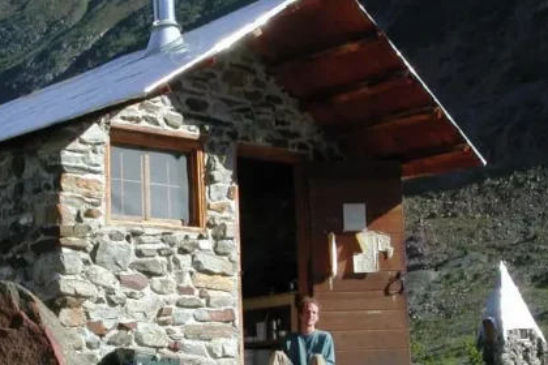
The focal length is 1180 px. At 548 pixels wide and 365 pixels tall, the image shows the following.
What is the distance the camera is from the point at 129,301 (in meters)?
10.3

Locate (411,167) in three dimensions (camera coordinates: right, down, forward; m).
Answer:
(1.55, -0.17, 13.33)

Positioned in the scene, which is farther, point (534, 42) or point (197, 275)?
point (534, 42)

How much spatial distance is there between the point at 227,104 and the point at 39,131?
2176mm

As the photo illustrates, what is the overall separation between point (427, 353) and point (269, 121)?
11670 millimetres

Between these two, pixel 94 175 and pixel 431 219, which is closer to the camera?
pixel 94 175

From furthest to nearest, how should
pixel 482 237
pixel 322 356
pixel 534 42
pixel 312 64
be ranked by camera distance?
1. pixel 534 42
2. pixel 482 237
3. pixel 312 64
4. pixel 322 356

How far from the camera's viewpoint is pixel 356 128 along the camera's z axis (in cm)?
1274

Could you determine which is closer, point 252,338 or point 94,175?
point 94,175

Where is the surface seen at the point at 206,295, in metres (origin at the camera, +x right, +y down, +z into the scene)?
(-0.63, 1.05, 10.96)

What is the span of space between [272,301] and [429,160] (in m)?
2.33

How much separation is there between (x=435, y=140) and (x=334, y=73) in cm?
144

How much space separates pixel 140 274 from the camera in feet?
34.3

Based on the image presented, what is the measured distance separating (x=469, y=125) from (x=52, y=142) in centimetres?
3313

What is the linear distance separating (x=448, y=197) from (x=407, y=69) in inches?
1069

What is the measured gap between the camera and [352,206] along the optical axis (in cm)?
1240

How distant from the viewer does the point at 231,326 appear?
1112 cm

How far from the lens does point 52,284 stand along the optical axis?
994 centimetres

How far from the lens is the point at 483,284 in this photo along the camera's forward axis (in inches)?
1163

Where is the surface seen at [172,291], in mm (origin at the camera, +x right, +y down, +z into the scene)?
(-923, 994, 10720)

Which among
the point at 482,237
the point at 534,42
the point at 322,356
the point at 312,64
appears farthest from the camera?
the point at 534,42

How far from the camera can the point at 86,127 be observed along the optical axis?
33.6ft

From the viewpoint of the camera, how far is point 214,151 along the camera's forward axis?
37.6 ft
